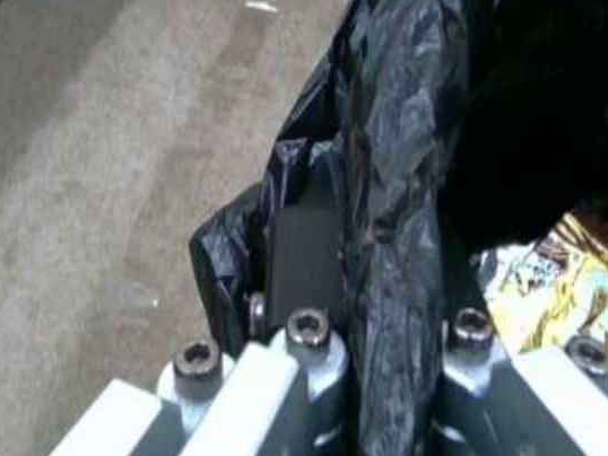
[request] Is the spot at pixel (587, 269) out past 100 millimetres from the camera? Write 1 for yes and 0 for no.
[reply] 1
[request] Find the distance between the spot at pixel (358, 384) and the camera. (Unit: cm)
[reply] 9
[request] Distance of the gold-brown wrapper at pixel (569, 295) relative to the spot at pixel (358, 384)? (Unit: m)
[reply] 0.18
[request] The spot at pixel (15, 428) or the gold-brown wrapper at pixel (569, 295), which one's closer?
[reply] gold-brown wrapper at pixel (569, 295)
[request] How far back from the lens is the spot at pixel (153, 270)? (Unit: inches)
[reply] 20
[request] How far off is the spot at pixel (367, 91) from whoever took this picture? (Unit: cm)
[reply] 11
